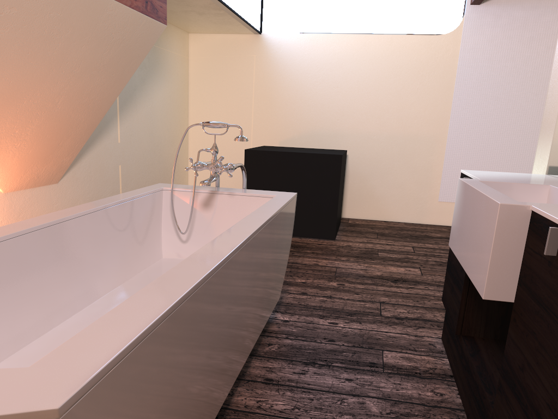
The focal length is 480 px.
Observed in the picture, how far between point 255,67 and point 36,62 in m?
3.33

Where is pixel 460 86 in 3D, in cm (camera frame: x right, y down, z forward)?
(184, -144, 490)

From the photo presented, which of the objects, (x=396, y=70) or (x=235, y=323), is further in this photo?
(x=396, y=70)

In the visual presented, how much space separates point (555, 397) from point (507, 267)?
0.38 metres

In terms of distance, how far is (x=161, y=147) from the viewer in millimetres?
4843

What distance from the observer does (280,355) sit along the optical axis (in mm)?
2194

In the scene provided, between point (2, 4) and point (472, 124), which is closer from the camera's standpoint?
point (2, 4)

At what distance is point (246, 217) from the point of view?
1905 millimetres

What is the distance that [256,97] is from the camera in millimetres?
5306

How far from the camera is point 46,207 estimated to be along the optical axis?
3.18 m

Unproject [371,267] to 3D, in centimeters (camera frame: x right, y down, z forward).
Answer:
(69, 28, 359)

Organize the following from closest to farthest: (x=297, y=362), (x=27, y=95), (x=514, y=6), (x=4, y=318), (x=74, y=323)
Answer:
1. (x=4, y=318)
2. (x=74, y=323)
3. (x=297, y=362)
4. (x=27, y=95)
5. (x=514, y=6)

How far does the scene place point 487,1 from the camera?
4.71 m

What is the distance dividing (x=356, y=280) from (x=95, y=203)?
1.84 meters

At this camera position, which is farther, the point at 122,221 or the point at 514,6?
the point at 514,6

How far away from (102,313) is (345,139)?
12.7 feet

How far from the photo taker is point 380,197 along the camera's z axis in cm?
529

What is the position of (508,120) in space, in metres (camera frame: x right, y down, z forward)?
(2.32, -1.09, 4.88)

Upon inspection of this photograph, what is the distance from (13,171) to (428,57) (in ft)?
13.1

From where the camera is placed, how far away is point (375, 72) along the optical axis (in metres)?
5.03

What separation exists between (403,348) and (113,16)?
217 centimetres

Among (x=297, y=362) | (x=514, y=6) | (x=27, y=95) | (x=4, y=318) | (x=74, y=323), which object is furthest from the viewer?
(x=514, y=6)

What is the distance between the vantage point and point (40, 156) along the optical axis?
111 inches
